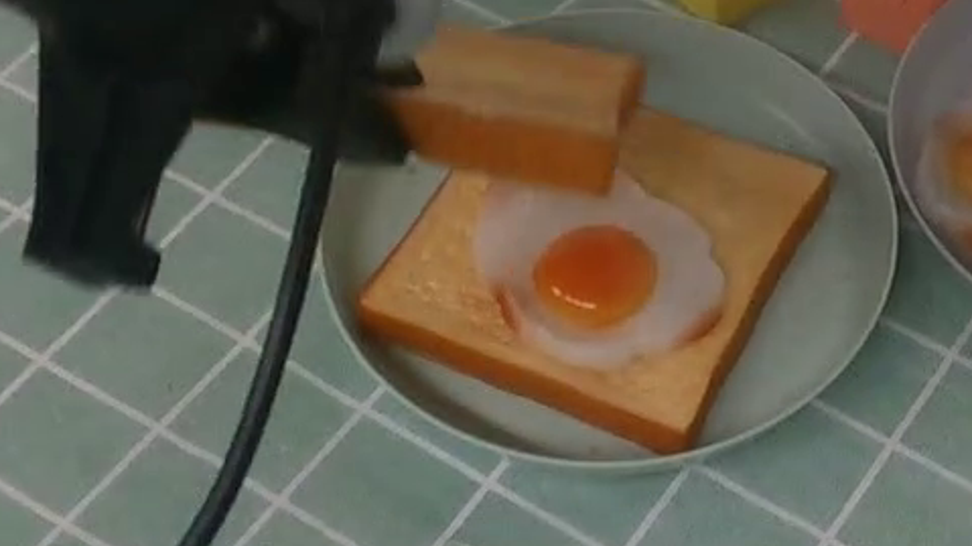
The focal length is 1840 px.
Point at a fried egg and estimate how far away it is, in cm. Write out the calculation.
Location: (597, 275)
Edge pixels: (484, 281), (717, 263)
Span in the image = √((717 − 484)² + (281 − 263)²) = 234 px
Real span ≈ 7.3 cm
Distance from the camera = focal length × real span / span in the image = 1840 × 7.3 / 234 = 57.4 cm
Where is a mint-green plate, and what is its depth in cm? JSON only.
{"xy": [841, 283], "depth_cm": 59.4}
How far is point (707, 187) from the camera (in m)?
0.600
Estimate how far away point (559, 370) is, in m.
0.558
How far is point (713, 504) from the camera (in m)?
0.554
